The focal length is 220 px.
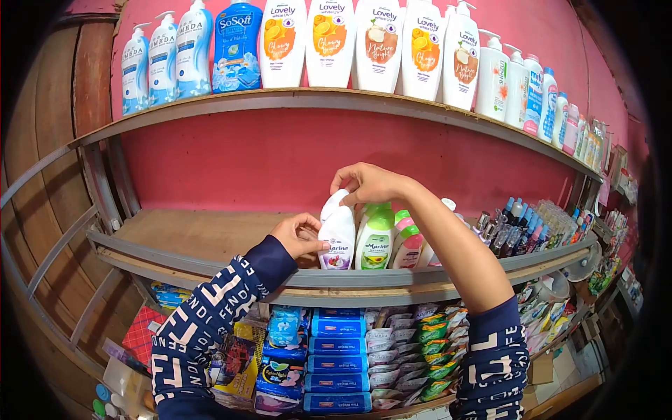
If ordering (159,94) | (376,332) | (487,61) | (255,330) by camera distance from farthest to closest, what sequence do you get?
1. (255,330)
2. (376,332)
3. (159,94)
4. (487,61)

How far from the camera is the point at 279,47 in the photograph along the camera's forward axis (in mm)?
275

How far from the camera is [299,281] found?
14.17 inches

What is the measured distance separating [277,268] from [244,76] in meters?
0.35

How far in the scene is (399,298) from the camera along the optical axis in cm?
39.0

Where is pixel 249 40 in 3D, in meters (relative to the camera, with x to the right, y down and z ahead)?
(-0.144, -0.315, 0.287)

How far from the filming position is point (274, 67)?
0.966 ft

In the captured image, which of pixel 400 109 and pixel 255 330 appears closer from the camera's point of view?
pixel 400 109

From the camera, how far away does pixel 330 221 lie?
35.8cm

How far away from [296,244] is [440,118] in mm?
331

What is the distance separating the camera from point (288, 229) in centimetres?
34.5

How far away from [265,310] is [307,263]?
0.42 metres

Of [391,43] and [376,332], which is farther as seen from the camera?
[376,332]

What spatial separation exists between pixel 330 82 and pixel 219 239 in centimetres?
46.4

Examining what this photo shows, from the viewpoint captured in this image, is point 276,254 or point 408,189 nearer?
point 408,189

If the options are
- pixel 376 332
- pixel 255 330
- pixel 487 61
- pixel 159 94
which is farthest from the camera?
pixel 255 330

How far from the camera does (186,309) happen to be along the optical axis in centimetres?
21.7

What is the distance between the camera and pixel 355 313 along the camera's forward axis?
71.0 cm

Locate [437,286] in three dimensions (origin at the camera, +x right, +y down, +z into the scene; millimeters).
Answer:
(237, 166, 397)

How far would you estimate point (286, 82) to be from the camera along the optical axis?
31.4 centimetres

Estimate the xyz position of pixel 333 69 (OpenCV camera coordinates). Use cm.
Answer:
(1.1, -23.1, 29.8)

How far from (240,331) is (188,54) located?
2.763 ft

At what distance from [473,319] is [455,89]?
377 mm
